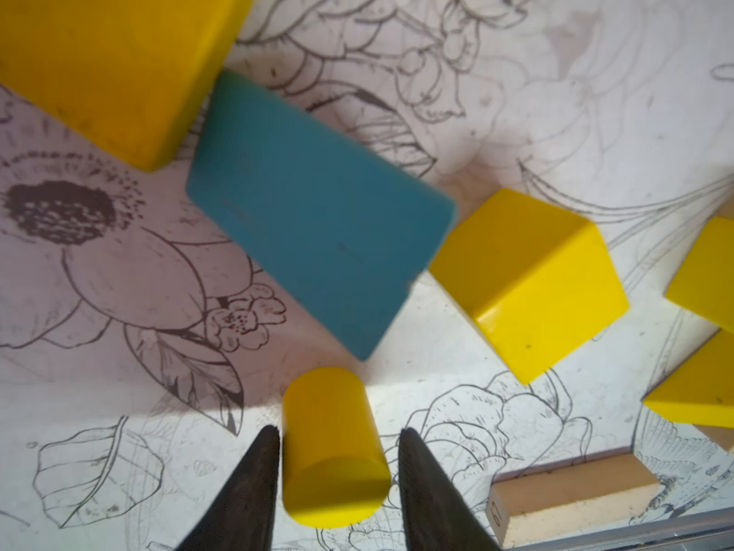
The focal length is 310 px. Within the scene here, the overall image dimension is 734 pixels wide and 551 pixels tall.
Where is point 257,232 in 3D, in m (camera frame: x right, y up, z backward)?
(-0.022, 0.008, -0.060)

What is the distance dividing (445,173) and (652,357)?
123 millimetres

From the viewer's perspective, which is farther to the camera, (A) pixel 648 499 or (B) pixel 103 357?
(A) pixel 648 499

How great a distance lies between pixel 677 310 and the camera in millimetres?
129

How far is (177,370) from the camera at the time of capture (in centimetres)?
9.2

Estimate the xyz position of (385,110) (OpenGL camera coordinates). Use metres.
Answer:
(0.004, 0.038, -0.075)

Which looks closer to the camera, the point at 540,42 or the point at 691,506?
the point at 540,42

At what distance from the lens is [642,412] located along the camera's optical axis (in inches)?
6.10

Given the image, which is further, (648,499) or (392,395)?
(648,499)

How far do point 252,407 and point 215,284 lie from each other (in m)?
0.05

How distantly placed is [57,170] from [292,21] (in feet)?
0.20

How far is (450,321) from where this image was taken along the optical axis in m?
0.11

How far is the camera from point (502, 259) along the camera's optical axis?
0.07 meters

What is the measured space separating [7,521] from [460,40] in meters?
0.21

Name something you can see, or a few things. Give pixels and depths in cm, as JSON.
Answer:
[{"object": "cylinder", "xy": [331, 453], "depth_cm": 7.8}]

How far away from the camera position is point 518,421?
13.9cm

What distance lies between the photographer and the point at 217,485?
11.7 cm

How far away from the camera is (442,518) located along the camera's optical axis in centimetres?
6.4
